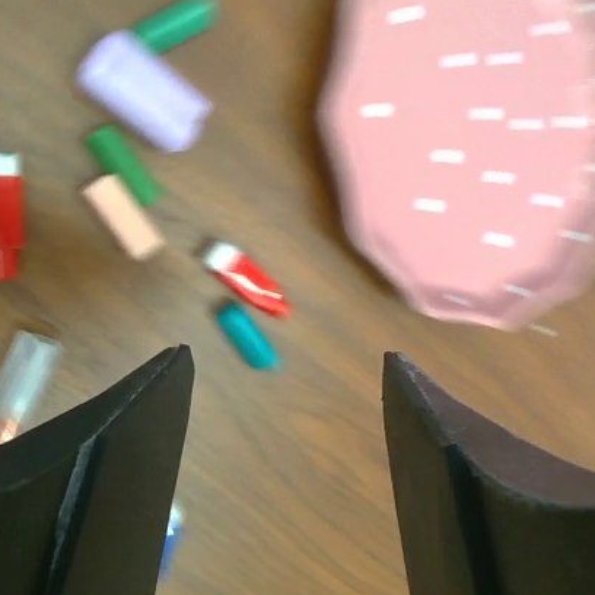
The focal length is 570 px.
(1) How far ahead of your fingertips is the pink plate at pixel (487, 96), counting only the way the gripper faces?
Solution: about 16.6 centimetres
(2) Right or left: which way to slide the gripper toward the pink plate?
Solution: right
